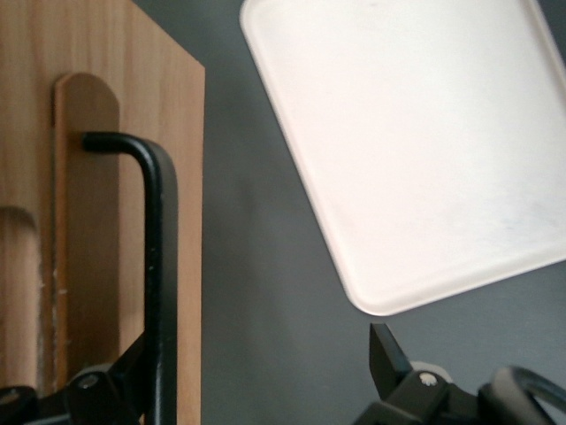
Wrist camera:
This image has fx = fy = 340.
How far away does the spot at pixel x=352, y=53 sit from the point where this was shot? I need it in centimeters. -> Approximately 35.7 centimeters.
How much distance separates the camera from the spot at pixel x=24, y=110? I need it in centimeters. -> Around 11.1 centimeters.
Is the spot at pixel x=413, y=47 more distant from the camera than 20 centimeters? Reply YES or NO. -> YES
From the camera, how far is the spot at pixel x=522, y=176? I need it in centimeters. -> Maybe 33.3 centimeters.
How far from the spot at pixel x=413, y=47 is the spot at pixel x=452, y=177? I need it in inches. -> About 5.5 inches.
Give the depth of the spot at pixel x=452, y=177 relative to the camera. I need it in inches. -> Maybe 13.6 inches.
